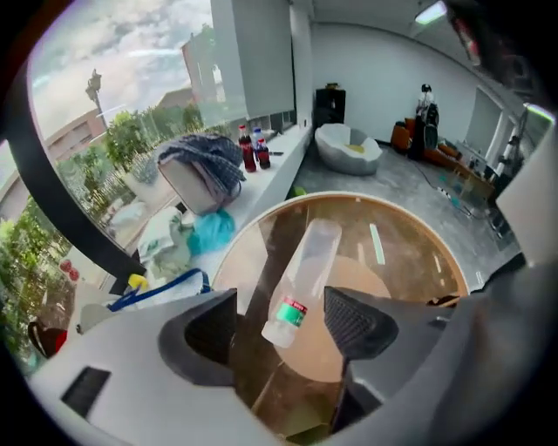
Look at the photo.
Q1. Depth to the plastic bottle @ (300,281), please.
A1. Around 16.3 cm

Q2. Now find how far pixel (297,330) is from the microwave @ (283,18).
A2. I can't find the microwave in this picture.

Q3. How distant is pixel (165,295) from pixel (283,105)?
A3. Around 175.2 cm

Q4. Can you tell me whether pixel (161,266) or pixel (221,141) is closer to the camera?
A4. Pixel (161,266)

